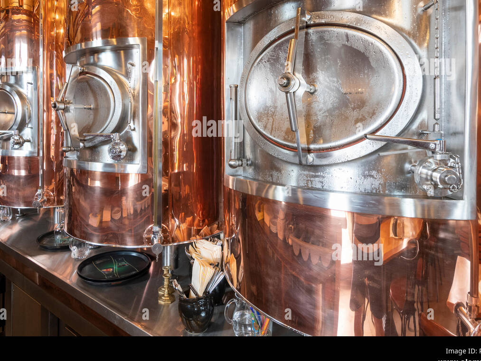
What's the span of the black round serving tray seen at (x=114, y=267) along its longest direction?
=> 38 centimeters
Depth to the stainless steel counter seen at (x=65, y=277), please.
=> 175 centimeters
